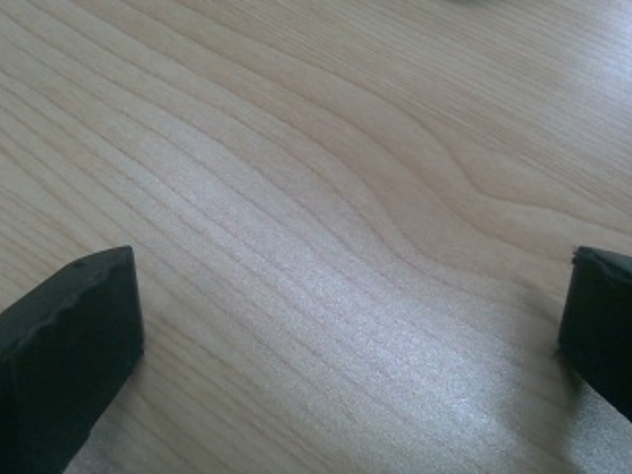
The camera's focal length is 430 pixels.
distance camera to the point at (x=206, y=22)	0.143 m
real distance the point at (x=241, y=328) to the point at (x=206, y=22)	0.106 m
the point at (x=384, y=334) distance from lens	0.098 m
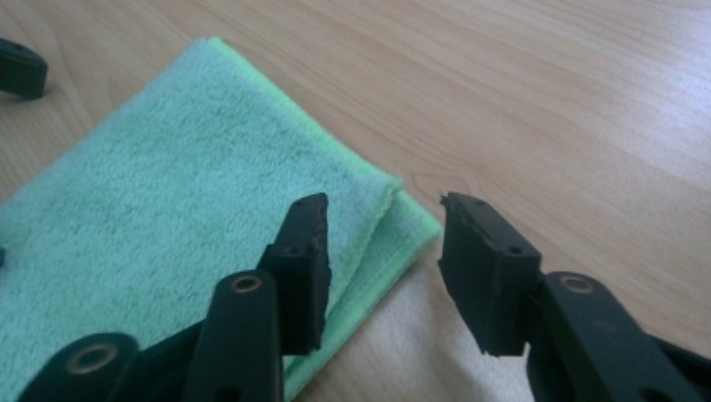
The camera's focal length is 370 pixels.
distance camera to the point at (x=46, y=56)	0.192 m
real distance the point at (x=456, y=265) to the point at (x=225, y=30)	0.176 m
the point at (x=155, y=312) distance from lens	0.096 m
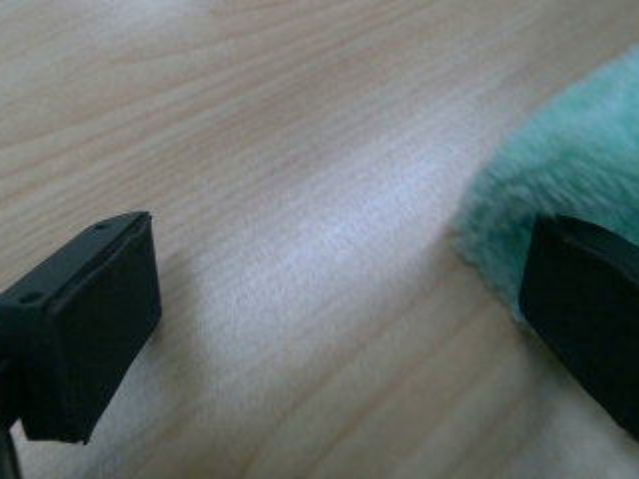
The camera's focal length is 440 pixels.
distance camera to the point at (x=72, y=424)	0.065 m
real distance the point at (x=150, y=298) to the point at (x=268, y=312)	0.027 m
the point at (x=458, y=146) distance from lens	0.118 m
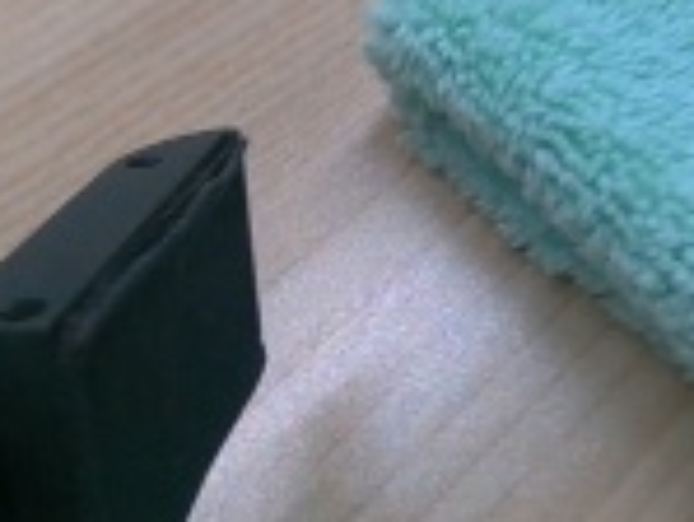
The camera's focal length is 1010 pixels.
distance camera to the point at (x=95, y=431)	0.077 m
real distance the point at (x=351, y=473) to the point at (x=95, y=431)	0.063 m
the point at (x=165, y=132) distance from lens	0.156 m
